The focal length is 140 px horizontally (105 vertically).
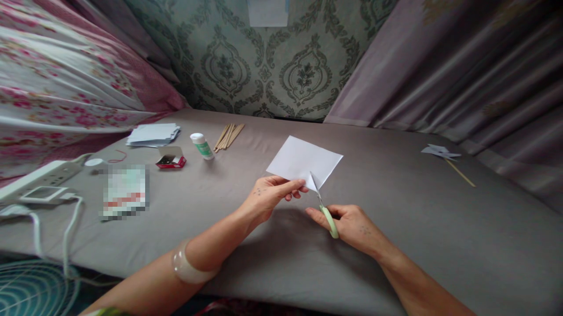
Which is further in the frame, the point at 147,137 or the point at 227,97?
the point at 227,97

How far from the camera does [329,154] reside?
25.2cm

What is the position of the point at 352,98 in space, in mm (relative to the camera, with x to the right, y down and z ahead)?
(299, -333, 558)

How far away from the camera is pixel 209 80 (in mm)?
677

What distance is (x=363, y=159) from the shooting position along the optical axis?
0.461 metres

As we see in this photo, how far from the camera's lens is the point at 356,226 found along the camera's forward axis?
0.669 ft

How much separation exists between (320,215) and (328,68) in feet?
2.345

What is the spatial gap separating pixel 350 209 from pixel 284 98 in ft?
2.336

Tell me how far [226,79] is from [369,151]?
752 millimetres

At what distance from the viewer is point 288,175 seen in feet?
0.842

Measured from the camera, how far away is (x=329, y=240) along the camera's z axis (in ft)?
0.844

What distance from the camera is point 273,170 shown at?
10.15 inches

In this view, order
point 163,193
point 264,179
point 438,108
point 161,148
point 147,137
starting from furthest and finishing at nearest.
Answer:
1. point 438,108
2. point 147,137
3. point 161,148
4. point 163,193
5. point 264,179

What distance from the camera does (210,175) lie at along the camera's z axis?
36.1cm

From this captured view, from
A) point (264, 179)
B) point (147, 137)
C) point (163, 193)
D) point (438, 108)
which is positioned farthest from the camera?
point (438, 108)

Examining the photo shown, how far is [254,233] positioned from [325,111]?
0.754 meters

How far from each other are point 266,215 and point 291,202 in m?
0.104

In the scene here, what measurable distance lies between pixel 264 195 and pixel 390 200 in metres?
0.319

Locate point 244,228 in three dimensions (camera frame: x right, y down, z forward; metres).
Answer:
(-0.047, 0.129, 0.204)

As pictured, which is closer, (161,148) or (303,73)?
(161,148)

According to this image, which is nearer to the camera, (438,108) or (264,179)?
(264,179)

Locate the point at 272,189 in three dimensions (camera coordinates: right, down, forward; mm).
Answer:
(-7, 57, 220)

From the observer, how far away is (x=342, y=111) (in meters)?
0.618
